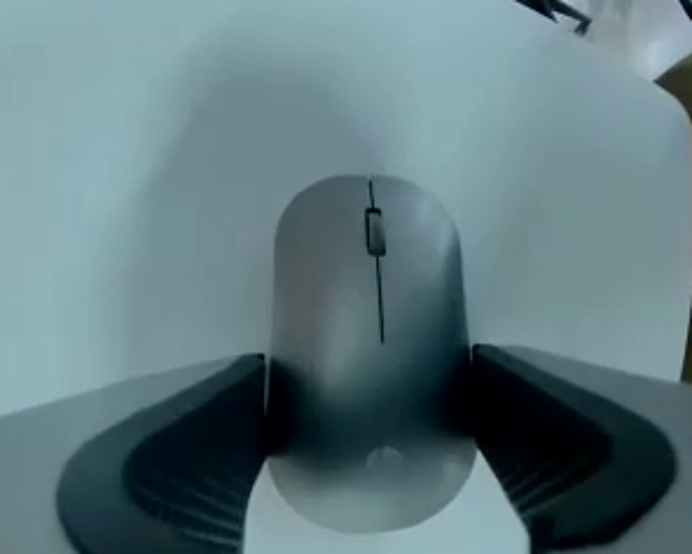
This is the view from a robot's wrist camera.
How far back from the lens is the surface at (246, 265)? A rough figure will do.
Answer:
The surface at (246, 265) sits about 13 cm away.
how far the white table at (45, 132) from the surface at (246, 265)
A rough figure will do.
Answer:
I get 12 cm.
How far away from the viewer does the grey computer mouse at (372, 321) sit? A rough figure will do.
Answer:
Approximately 9 cm.
